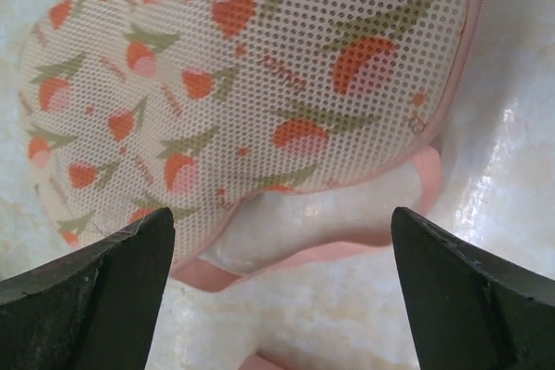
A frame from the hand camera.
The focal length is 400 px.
1. From the TCP, which is closer: the pink strap at (x=198, y=273) or the bag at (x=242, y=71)? Return JSON.
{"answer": "bag"}
